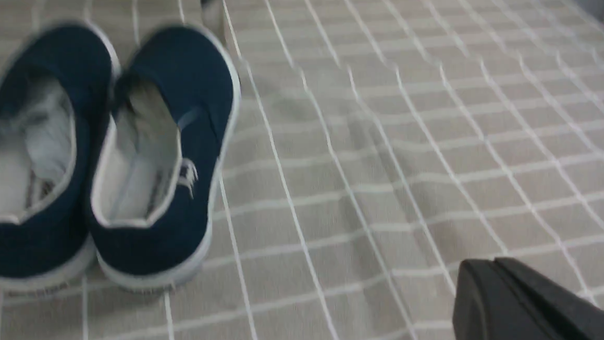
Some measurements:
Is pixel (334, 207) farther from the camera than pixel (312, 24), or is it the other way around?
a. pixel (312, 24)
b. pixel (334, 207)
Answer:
a
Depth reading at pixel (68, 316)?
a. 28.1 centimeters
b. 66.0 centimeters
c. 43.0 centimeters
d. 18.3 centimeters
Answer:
a
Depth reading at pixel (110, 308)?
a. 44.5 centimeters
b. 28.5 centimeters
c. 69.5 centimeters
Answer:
b
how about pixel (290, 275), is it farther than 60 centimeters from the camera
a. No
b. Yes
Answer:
a
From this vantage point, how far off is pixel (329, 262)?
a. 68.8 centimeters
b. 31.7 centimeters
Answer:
b
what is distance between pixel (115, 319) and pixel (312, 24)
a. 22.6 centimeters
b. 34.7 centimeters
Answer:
b
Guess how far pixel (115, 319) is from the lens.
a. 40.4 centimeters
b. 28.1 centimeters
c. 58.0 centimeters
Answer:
b
